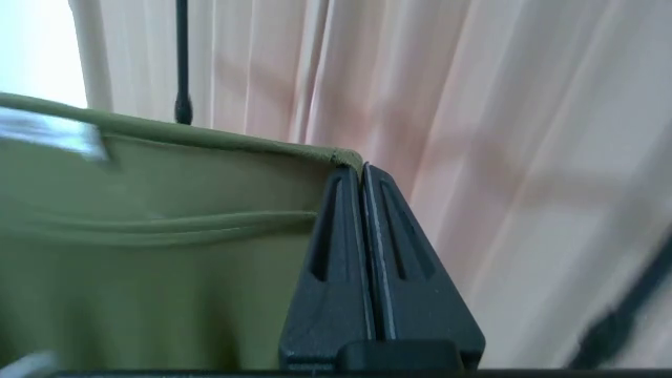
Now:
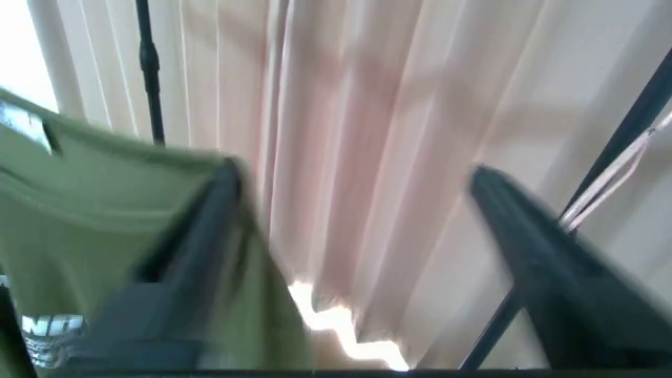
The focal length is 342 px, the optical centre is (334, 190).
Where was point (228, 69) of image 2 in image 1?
[256, 119]
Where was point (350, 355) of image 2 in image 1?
out of view
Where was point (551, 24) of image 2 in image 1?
[588, 94]
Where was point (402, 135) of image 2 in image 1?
[427, 193]
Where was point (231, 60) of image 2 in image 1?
[260, 110]
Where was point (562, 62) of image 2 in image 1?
[599, 131]
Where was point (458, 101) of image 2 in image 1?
[488, 163]
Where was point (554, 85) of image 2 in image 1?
[592, 154]
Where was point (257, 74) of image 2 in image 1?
[284, 124]
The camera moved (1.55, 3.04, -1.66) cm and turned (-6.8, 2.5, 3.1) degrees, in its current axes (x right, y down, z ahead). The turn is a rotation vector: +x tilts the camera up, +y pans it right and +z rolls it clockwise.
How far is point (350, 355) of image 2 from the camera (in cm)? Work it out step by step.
Same point in image 1: out of view, so can't triangulate
Depth by eye ≈ 99.7 cm
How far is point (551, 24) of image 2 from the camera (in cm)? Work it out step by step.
Same point in image 1: (588, 94)
Lens distortion: small
Without the rotation = (588, 94) rotated by (6.8, -2.5, -3.1) degrees = (569, 39)
Parallax in x = 569 - 551 = 18 px
Pixels from centre = 569 - 334 = 235 px
Depth = (focal length * move right - pixels from centre * move ahead) / parallax = (342 * 1.55 - 235 * (-1.66)) / 18 = (530.1 - (-390.1)) / 18 = 920.2 / 18 = 51.1 cm
